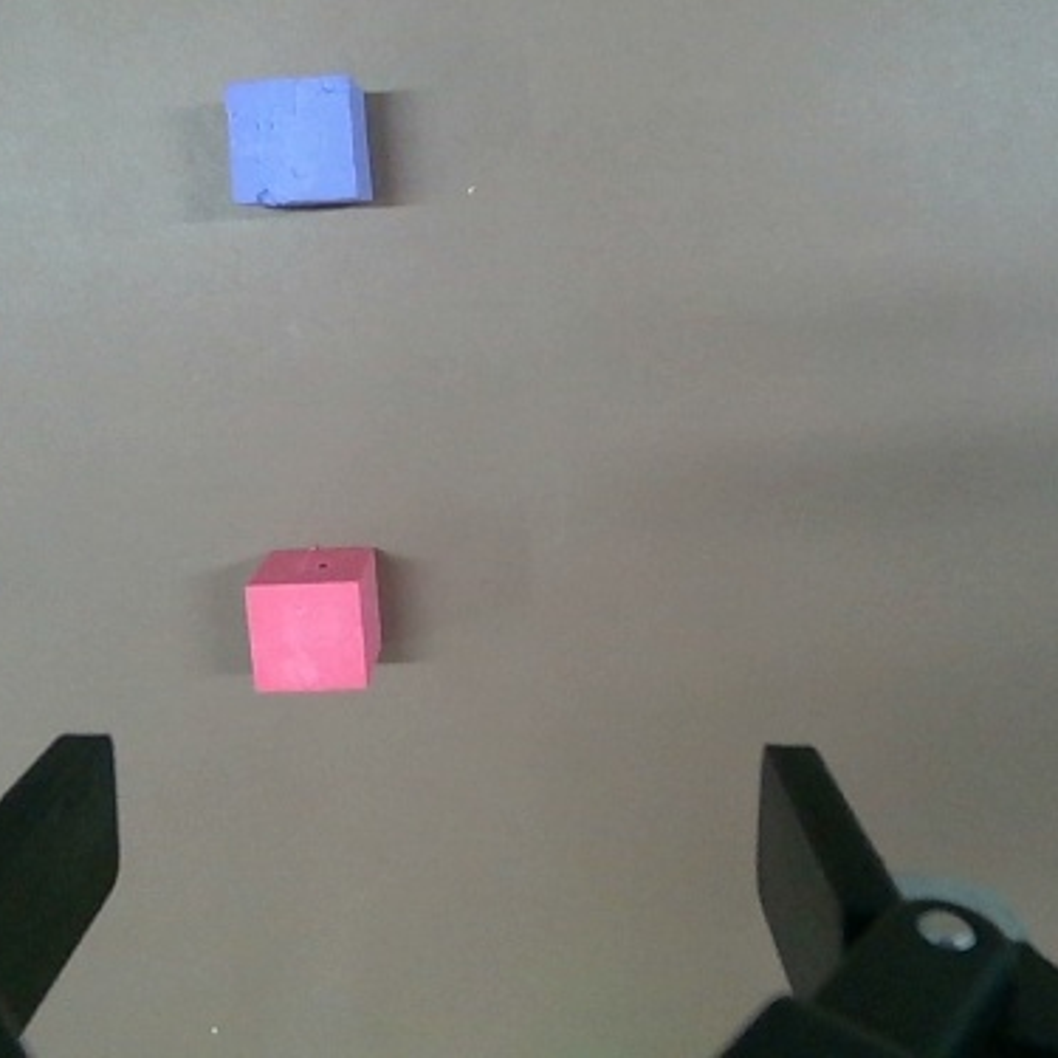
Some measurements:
To grasp the purple cube at (x=297, y=142), the gripper must open about 0.067 meters.
The scene depth at the red cube at (x=308, y=627) is 0.568 meters.
